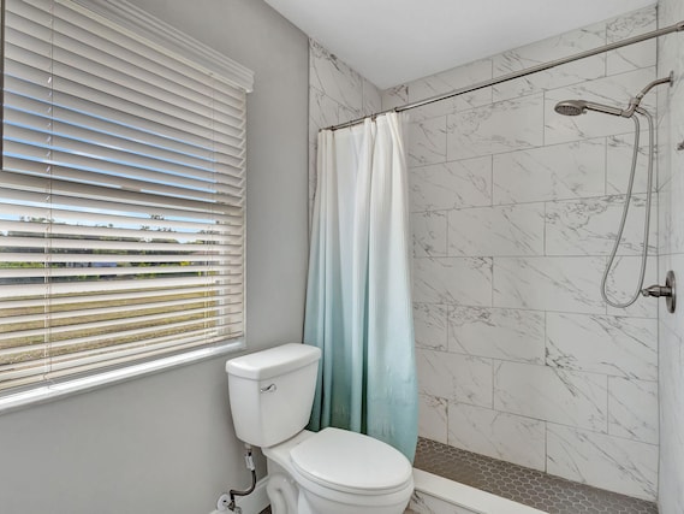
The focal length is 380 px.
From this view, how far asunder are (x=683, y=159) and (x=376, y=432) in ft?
5.56

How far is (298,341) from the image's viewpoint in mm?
2074

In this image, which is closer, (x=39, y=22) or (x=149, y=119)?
(x=39, y=22)

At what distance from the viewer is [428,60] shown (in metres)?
2.41

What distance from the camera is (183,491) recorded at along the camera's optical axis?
58.8 inches

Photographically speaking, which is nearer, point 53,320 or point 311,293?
point 53,320

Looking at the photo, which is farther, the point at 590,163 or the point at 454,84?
the point at 454,84

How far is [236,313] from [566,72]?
216cm

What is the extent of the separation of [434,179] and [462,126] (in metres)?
0.36

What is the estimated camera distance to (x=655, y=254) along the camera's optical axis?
190cm

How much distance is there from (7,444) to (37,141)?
864 mm

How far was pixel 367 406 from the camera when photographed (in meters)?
1.96

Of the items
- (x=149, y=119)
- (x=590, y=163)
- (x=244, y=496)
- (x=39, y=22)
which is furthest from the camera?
(x=590, y=163)

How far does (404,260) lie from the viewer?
1856 millimetres

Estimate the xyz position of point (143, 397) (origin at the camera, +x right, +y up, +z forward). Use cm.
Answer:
(-71, -50, 137)

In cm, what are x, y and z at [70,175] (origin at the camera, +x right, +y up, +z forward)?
(-85, 26, 119)

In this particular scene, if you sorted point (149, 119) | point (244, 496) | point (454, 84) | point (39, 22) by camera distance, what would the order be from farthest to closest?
point (454, 84)
point (244, 496)
point (149, 119)
point (39, 22)

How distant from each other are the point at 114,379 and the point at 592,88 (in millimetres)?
2585

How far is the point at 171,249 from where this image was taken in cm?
148

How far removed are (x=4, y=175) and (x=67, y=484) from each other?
3.08 ft

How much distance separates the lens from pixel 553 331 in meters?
2.13

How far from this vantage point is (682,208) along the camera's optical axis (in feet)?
4.51

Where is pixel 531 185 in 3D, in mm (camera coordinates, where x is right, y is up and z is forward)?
(1081, 404, 2200)
